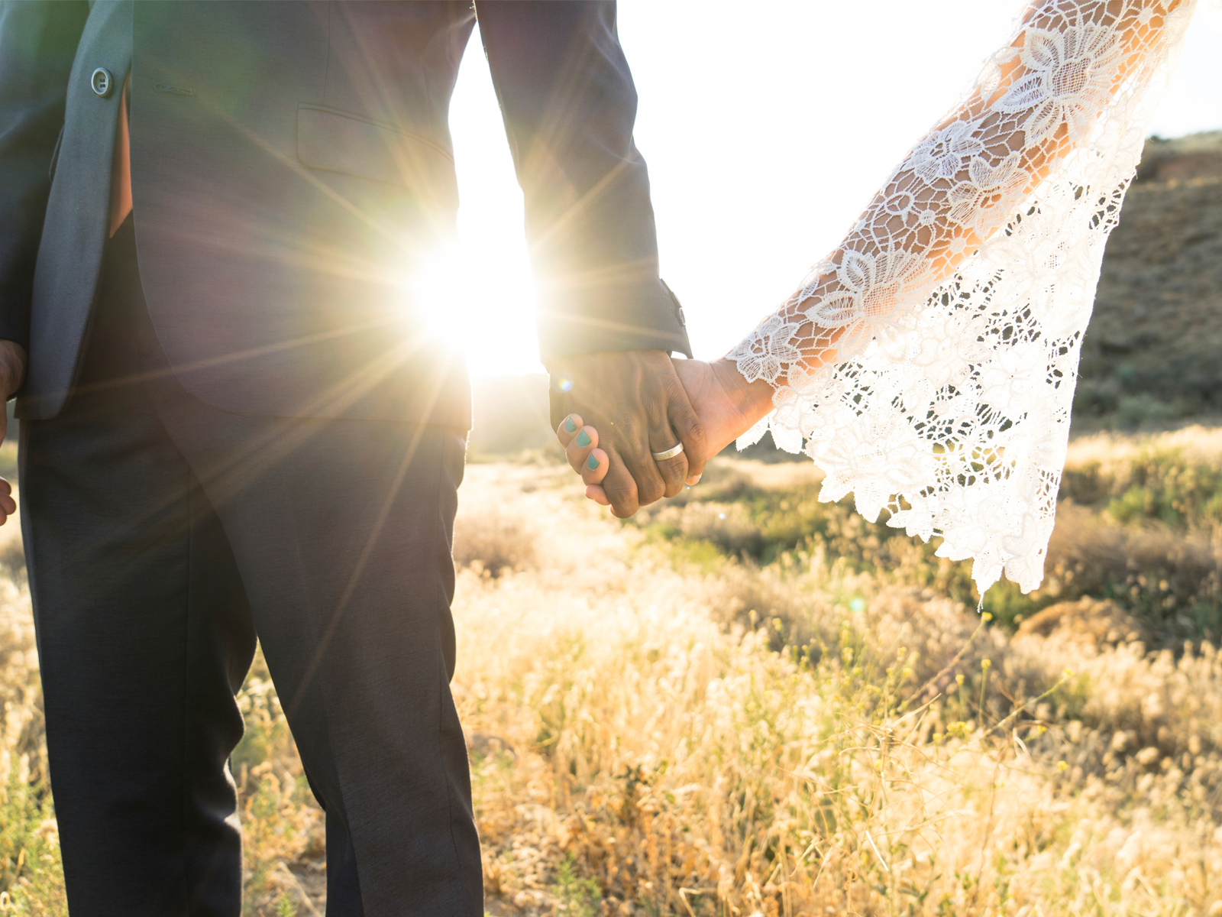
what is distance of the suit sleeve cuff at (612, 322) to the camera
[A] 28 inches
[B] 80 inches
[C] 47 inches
[A]
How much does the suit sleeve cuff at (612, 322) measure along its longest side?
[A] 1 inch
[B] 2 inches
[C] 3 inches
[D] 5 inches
[D]
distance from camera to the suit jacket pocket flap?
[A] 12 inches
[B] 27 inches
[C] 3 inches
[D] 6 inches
[B]
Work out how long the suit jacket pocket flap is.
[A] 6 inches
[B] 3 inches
[A]
